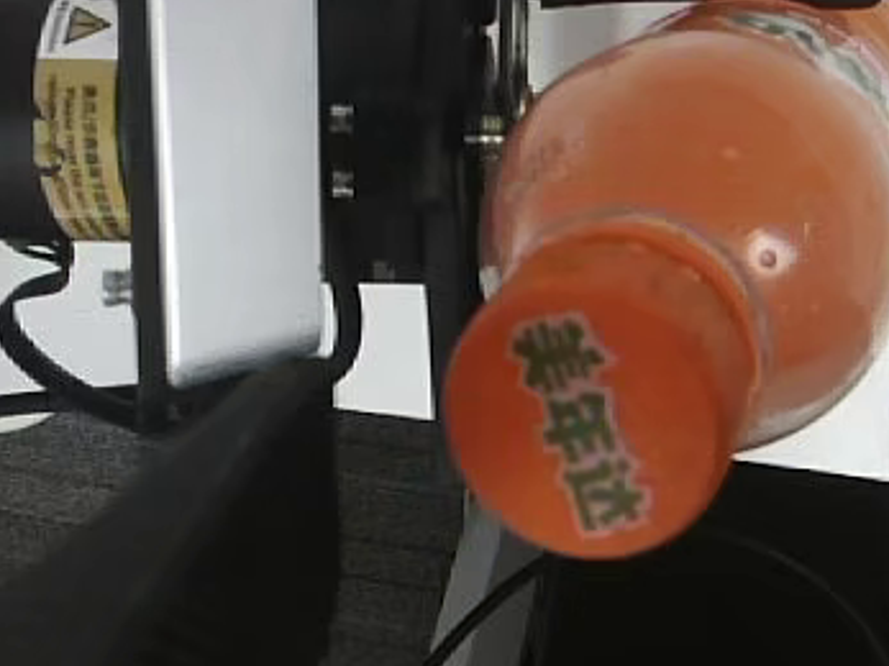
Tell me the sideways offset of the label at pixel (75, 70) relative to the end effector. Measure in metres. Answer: My estimate is 0.10 m to the left.
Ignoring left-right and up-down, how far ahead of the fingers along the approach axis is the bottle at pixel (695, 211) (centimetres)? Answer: 3 cm ahead.
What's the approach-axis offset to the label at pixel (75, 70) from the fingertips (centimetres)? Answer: 14 cm from the fingertips.
